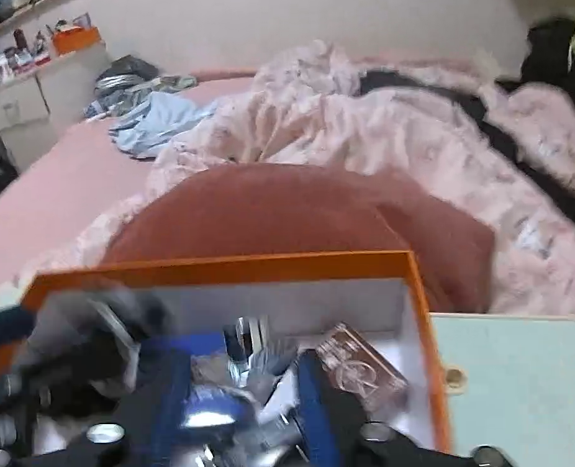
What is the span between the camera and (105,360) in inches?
6.57

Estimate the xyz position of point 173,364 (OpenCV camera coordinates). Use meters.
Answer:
(-0.032, 0.037, 0.101)

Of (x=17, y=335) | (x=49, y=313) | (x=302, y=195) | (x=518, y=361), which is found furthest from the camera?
(x=302, y=195)

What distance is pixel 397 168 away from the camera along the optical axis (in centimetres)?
49.9

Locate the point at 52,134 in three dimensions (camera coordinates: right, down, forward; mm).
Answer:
(-842, -383, 1175)

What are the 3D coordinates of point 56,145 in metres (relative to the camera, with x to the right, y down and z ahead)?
(-0.791, -0.325, 1.133)

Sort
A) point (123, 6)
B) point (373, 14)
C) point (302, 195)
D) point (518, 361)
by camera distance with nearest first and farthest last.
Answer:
1. point (518, 361)
2. point (302, 195)
3. point (373, 14)
4. point (123, 6)

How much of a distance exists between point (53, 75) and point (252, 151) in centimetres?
102.1

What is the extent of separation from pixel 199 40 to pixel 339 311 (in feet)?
4.398

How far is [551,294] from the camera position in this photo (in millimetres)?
327

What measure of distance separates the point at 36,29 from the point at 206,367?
1.848 metres

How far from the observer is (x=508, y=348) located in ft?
0.672

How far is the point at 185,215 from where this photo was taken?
0.317 meters

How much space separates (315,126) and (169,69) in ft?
3.436

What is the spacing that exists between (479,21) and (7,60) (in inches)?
66.26

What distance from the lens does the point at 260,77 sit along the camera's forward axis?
95.8cm

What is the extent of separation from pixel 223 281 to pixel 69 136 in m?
1.247

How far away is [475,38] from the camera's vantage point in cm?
102.7

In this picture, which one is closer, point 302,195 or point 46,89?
point 302,195

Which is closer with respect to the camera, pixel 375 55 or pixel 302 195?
pixel 302 195

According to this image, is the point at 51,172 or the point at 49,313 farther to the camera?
the point at 51,172

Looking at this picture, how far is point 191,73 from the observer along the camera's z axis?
135.3cm

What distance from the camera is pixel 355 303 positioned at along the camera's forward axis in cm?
21.2
